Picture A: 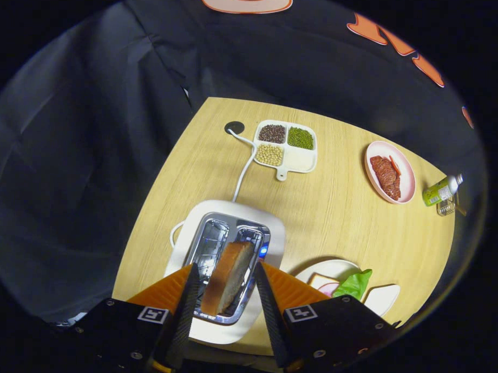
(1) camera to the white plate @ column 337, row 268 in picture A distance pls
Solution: Around 292 mm.
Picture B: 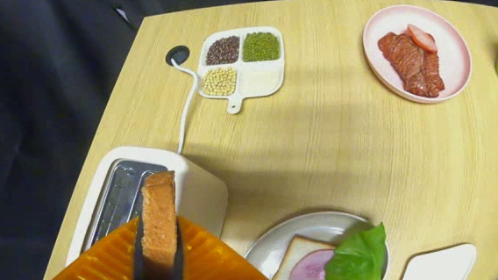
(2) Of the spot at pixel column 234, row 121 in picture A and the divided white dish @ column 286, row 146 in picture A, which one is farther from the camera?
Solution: The spot at pixel column 234, row 121 in picture A.
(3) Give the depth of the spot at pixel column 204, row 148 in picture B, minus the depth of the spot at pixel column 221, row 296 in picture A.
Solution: 344 mm.
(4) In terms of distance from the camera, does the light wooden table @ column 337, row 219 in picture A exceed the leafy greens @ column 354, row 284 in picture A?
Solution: Yes.
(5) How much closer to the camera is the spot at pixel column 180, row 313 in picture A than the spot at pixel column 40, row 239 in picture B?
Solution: 659 mm.
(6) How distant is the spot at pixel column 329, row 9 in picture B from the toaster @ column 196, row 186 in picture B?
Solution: Around 462 mm.
